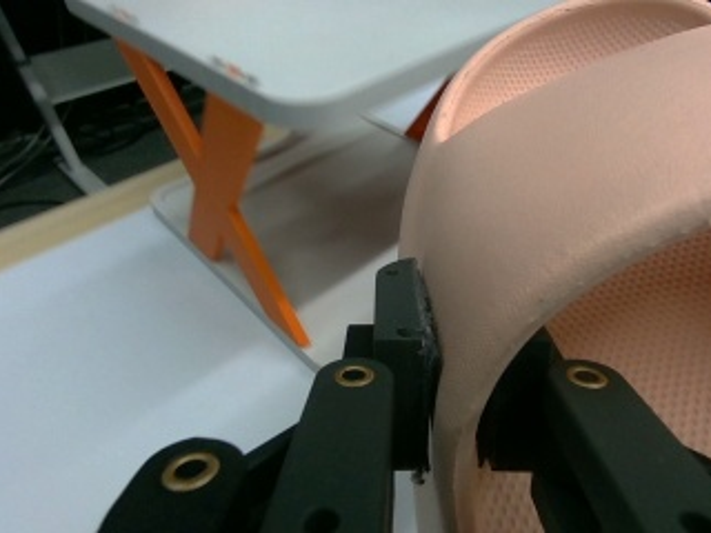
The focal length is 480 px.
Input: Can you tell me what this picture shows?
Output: A black gripper holds the edge of a pinkish-beige item with a curved band and a textured inner surface, near a white rack with orange crossed legs on a white table.
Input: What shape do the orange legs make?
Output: The orange legs cross each other in an X shape.
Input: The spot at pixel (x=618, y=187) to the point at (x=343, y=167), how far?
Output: About 398 millimetres.
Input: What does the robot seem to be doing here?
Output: It seems to be gripping a pinkish-beige item by its curved band, perhaps to move it.
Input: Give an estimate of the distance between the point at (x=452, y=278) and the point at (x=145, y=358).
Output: About 280 millimetres.
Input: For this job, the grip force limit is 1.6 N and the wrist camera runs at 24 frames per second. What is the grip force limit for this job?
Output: The grip force limit is 1.6 N.
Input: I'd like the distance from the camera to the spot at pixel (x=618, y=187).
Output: About 63 millimetres.
